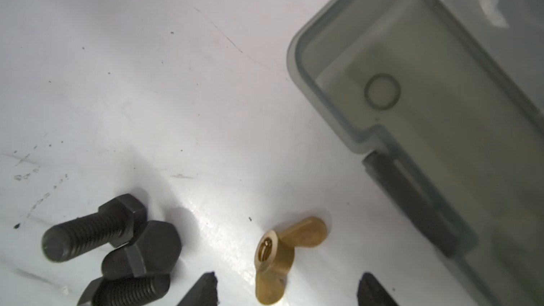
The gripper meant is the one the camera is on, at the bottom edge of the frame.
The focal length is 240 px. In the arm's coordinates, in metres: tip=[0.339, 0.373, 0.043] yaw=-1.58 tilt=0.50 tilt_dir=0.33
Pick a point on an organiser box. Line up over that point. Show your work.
Organiser box: at (490, 188)
Where the gripper would land: (298, 264)
Offset right in the image ≈ 0.083 m
Offset up in the image ≈ 0.039 m
Image right, in the arm's axes = (cos(yaw), sin(yaw)) = (cos(-1.58), sin(-1.58)) = (-0.009, -1.000)
Image up, in the arm's axes = (-sin(yaw), cos(yaw)) = (1.000, -0.009)
Move = offset right × image right + offset up × image up = 0.083 × (-0.009, -1.000) + 0.039 × (1.000, -0.009) = (0.038, -0.083) m
Goal = tip + move = (0.339, 0.373) + (0.038, -0.083) = (0.377, 0.290) m
Distance to move = √(0.038² + (-0.083)²) = 0.091 m
Already lined up (within 0.02 m)? 0.091 ≥ 0.02, so no
